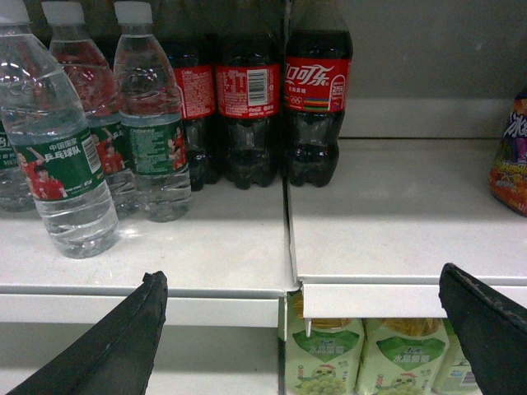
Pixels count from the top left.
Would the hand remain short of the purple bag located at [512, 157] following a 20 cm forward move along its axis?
Yes

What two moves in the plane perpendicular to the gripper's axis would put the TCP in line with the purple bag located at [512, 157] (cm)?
26.8 to the right, 7.5 down

